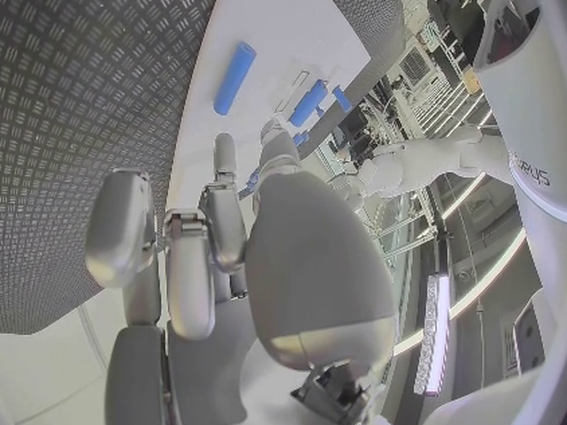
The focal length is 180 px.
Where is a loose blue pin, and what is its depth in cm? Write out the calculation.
Pixel: (234, 78)
Opposite edges: (217, 112), (248, 45)
Span in the image = sqrt((248 - 217)^2 + (112 - 45)^2) = 74 px
Actual span: about 5.6 cm
Depth = focal length * actual span / span in the image = 180 * 5.6 / 74 = 13.6 cm
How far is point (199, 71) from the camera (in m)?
0.127
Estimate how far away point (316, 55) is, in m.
0.196
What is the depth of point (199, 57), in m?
0.117
